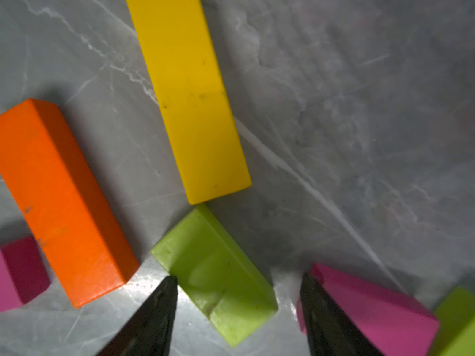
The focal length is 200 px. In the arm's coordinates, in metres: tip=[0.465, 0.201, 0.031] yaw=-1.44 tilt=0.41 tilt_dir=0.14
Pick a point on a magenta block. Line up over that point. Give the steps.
Magenta block: at (371, 311)
Going straight down, the gripper lands at: (231, 288)
Gap right in the picture ≈ 0.068 m
Gap up in the picture ≈ -0.012 m
Picture right, in the arm's axes = (cos(yaw), sin(yaw)) = (cos(-1.44), sin(-1.44)) = (0.130, -0.991)
Picture up, in the arm's axes = (-sin(yaw), cos(yaw)) = (0.991, 0.130)
Move = gap right * picture right + gap up * picture up = 0.068 * (0.130, -0.991) + (-0.012) * (0.991, 0.130) = (-0.003, -0.069) m
Target = tip + move = (0.465, 0.201) + (-0.003, -0.069) = (0.462, 0.132) m
Distance to move = sqrt((-0.003)^2 + (-0.069)^2) = 0.069 m
Already lined up (within 0.02 m)? 0.069 >= 0.02, so no
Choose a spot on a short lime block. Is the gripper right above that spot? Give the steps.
Short lime block: at (210, 265)
Going straight down, the gripper lands at: (231, 288)
Gap right in the picture ≈ -0.010 m
Gap up in the picture ≈ 0.011 m
Picture right, in the arm's axes = (cos(yaw), sin(yaw)) = (cos(-1.44), sin(-1.44)) = (0.130, -0.991)
Picture up, in the arm's axes = (-sin(yaw), cos(yaw)) = (0.991, 0.130)
Move = gap right * picture right + gap up * picture up = -0.010 * (0.130, -0.991) + 0.011 * (0.991, 0.130) = (0.010, 0.011) m
Target = tip + move = (0.465, 0.201) + (0.010, 0.011) = (0.475, 0.212) m
Distance to move = sqrt(0.010^2 + 0.011^2) = 0.015 m
Lined up (within 0.02 m)? 0.015 < 0.02, so yes
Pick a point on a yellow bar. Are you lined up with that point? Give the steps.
Yellow bar: at (188, 101)
Going straight down, the gripper lands at: (231, 288)
Gap right in the picture ≈ -0.019 m
Gap up in the picture ≈ 0.081 m
Picture right, in the arm's axes = (cos(yaw), sin(yaw)) = (cos(-1.44), sin(-1.44)) = (0.130, -0.991)
Picture up, in the arm's axes = (-sin(yaw), cos(yaw)) = (0.991, 0.130)
Move = gap right * picture right + gap up * picture up = -0.019 * (0.130, -0.991) + 0.081 * (0.991, 0.130) = (0.078, 0.029) m
Target = tip + move = (0.465, 0.201) + (0.078, 0.029) = (0.543, 0.230) m
Distance to move = sqrt(0.078^2 + 0.029^2) = 0.083 m
Lined up (within 0.02 m)? 0.083 >= 0.02, so no
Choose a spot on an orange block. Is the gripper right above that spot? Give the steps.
Orange block: at (52, 200)
Going straight down, the gripper lands at: (231, 288)
Gap right in the picture ≈ -0.085 m
Gap up in the picture ≈ 0.039 m
Picture right, in the arm's axes = (cos(yaw), sin(yaw)) = (cos(-1.44), sin(-1.44)) = (0.130, -0.991)
Picture up, in the arm's axes = (-sin(yaw), cos(yaw)) = (0.991, 0.130)
Move = gap right * picture right + gap up * picture up = -0.085 * (0.130, -0.991) + 0.039 * (0.991, 0.130) = (0.028, 0.089) m
Target = tip + move = (0.465, 0.201) + (0.028, 0.089) = (0.493, 0.290) m
Distance to move = sqrt(0.028^2 + 0.089^2) = 0.093 m
Lined up (within 0.02 m)? 0.093 >= 0.02, so no
